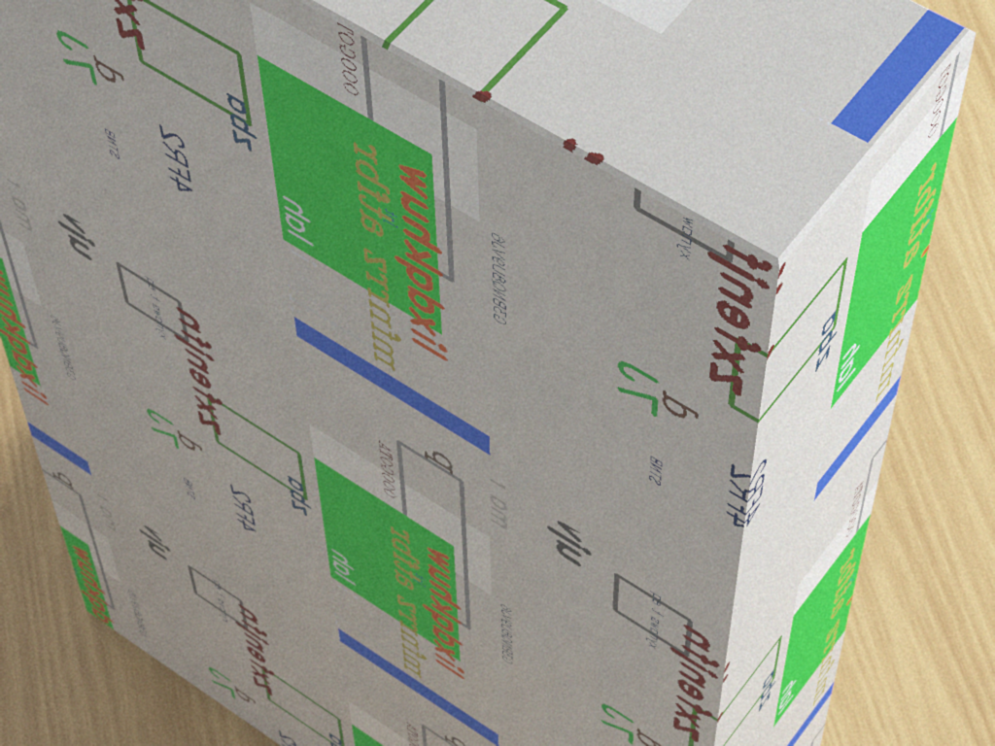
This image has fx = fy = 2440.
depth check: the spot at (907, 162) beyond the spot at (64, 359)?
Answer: No.
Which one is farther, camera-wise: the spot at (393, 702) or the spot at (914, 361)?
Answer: Between the spot at (393, 702) and the spot at (914, 361), the object deeper in the scene is the spot at (914, 361).
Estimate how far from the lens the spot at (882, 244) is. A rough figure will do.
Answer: Along the camera's viewing axis, the spot at (882, 244) is 38 centimeters out.
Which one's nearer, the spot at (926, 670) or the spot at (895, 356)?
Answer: Between the spot at (895, 356) and the spot at (926, 670), the nearer to the camera turns out to be the spot at (895, 356).
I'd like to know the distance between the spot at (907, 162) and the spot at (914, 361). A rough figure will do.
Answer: The 3D distance between the spot at (907, 162) and the spot at (914, 361) comes to 34 centimeters.
